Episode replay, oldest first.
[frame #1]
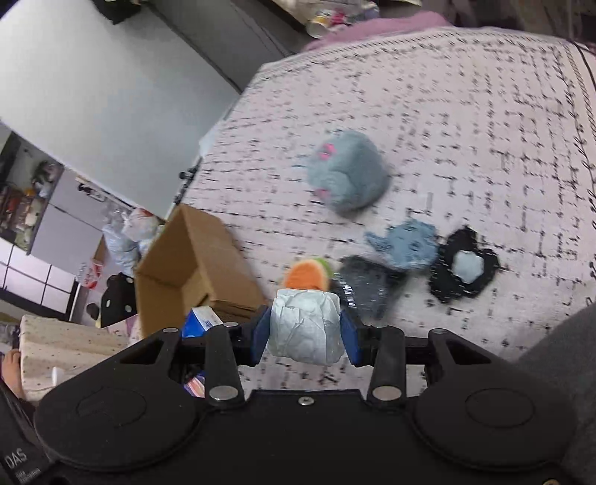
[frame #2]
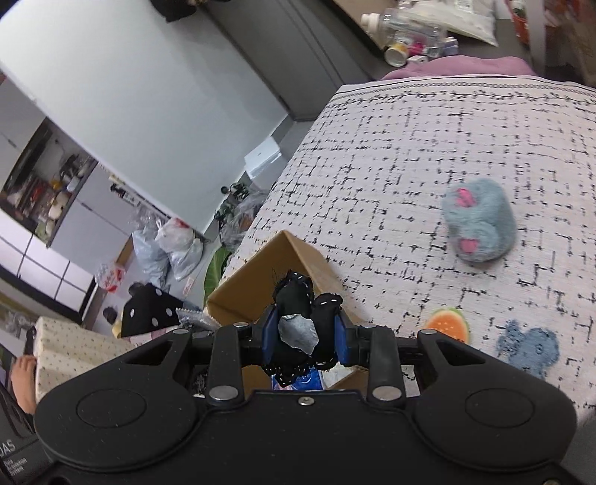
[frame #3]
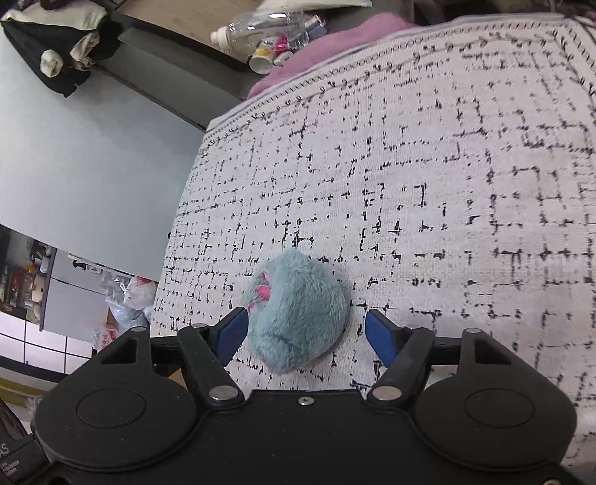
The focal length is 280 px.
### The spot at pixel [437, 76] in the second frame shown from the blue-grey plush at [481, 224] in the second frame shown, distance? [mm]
About 457 mm.

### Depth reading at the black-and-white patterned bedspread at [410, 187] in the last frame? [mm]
About 224 mm.

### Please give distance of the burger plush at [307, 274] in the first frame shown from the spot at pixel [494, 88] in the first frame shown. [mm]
About 340 mm.

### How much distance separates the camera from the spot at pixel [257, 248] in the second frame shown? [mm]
About 487 mm.

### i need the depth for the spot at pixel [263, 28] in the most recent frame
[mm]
About 508 mm.

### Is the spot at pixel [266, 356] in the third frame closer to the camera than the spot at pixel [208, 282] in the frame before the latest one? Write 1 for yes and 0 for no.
1

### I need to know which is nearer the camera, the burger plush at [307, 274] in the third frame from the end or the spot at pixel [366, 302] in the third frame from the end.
The spot at pixel [366, 302] in the third frame from the end.

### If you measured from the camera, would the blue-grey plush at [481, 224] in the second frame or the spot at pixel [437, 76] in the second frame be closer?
The blue-grey plush at [481, 224] in the second frame.

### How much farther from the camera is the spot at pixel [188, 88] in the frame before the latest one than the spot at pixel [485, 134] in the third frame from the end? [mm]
909 mm.

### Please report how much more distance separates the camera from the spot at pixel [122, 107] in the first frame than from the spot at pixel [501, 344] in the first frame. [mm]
About 870 mm.

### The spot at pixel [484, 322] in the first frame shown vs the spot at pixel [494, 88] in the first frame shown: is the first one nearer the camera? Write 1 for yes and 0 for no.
1

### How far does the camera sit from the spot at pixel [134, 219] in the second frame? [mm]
About 1445 mm.

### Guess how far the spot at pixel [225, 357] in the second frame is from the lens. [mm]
About 73 mm.

